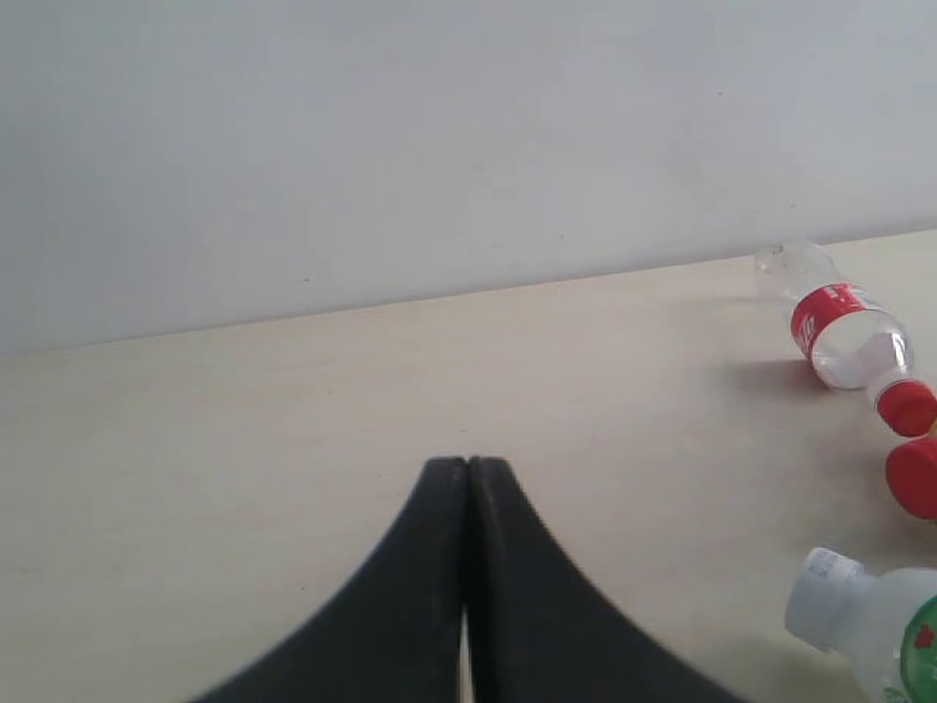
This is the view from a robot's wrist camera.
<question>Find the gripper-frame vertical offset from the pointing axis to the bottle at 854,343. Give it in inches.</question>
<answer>Move 4.4 inches down.</answer>
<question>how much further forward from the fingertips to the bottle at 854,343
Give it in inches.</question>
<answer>Around 13.4 inches to go.</answer>
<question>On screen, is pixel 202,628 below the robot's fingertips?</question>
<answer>Yes.</answer>
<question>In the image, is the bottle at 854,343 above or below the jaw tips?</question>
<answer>The bottle at 854,343 appears above the jaw tips in the image.</answer>
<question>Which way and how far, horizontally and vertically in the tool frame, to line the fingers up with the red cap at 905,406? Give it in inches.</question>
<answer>Shift 9.5 inches right and 4.5 inches down.</answer>
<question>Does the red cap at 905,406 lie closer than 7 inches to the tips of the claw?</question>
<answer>No.</answer>
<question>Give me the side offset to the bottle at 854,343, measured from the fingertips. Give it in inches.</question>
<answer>10.0 inches right.</answer>
